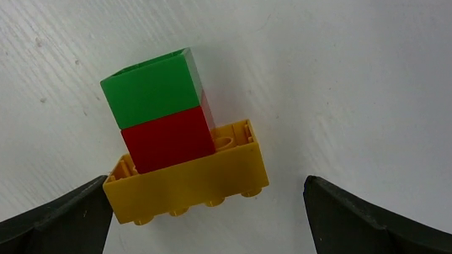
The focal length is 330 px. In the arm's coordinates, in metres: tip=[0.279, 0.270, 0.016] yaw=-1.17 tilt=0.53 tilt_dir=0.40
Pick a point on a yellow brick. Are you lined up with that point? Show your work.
Yellow brick: at (189, 182)
Where the gripper would land: (207, 182)
Gap right in the picture ≈ -0.006 m
Gap up in the picture ≈ 0.012 m
Picture right, in the arm's axes = (cos(yaw), sin(yaw)) = (cos(-1.17), sin(-1.17)) = (0.390, -0.921)
Picture up, in the arm's axes = (-sin(yaw), cos(yaw)) = (0.921, 0.390)
Move = gap right × picture right + gap up × picture up = -0.006 × (0.390, -0.921) + 0.012 × (0.921, 0.390) = (0.009, 0.010) m
Goal = tip + move = (0.279, 0.270) + (0.009, 0.010) = (0.288, 0.280) m
Length of the move = √(0.009² + 0.010²) = 0.013 m
Lined up (within 0.02 m)? 0.013 < 0.02, so yes
